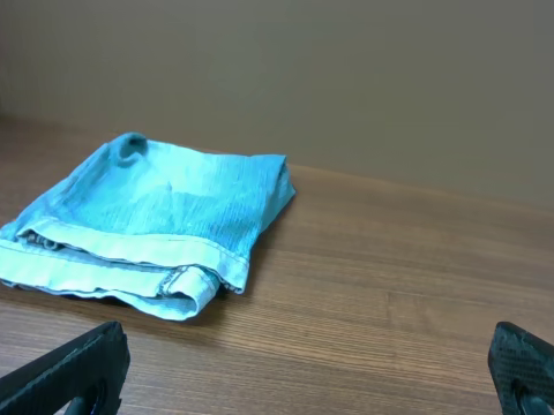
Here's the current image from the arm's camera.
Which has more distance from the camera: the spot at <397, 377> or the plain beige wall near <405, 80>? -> the plain beige wall near <405, 80>
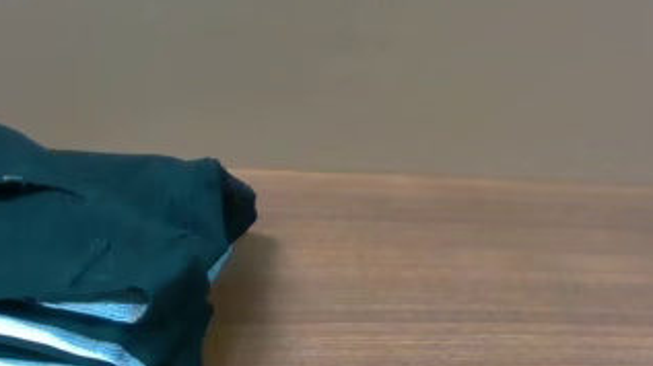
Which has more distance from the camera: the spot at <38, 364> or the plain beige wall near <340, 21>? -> the plain beige wall near <340, 21>
